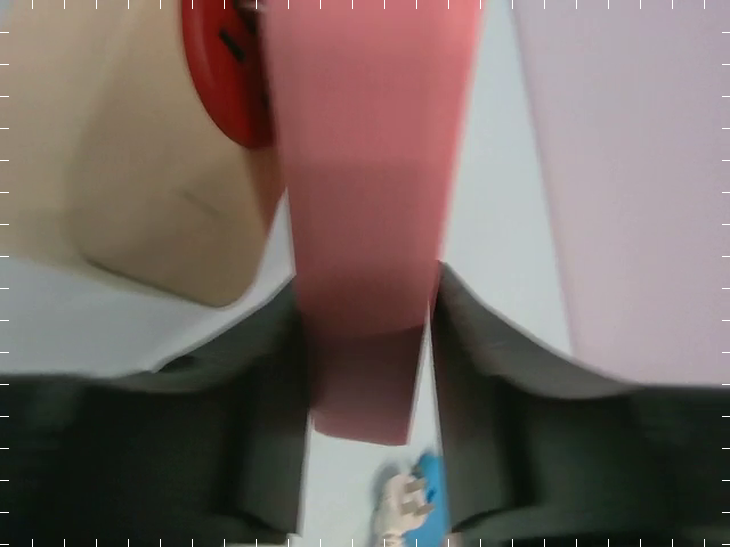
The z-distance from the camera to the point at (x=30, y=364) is 6.3 inches.
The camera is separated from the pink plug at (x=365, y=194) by 3.2 inches.
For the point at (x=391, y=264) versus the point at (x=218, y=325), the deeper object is the point at (x=218, y=325).
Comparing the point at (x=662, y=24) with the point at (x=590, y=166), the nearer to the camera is the point at (x=662, y=24).
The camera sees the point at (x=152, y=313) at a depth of 7.7 inches.
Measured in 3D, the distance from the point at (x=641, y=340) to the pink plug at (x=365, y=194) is 24.3 inches.
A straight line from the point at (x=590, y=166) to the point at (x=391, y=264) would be 19.9 inches long.
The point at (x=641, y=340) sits 22.7 inches from the camera.
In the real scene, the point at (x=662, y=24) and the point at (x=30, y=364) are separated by 21.5 inches, point to point.
